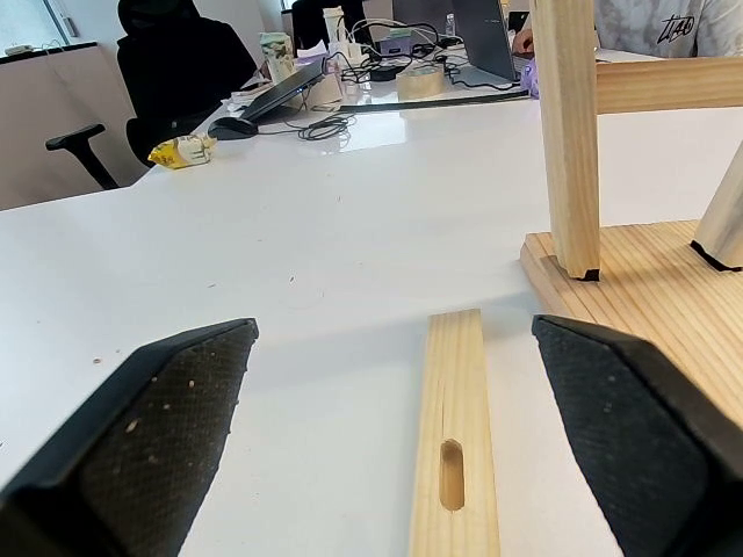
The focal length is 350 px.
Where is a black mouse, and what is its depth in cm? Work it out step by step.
Pixel: (228, 128)
Edge pixels: (209, 128), (258, 128)
Apparent span = 258 - 209 = 49 px
Real span ~ 10.0 cm
Depth = focal length * real span / apparent span = 350 * 10.0 / 49 = 71.4 cm
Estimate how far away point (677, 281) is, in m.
0.223
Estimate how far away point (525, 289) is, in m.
0.268
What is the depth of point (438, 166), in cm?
47.2
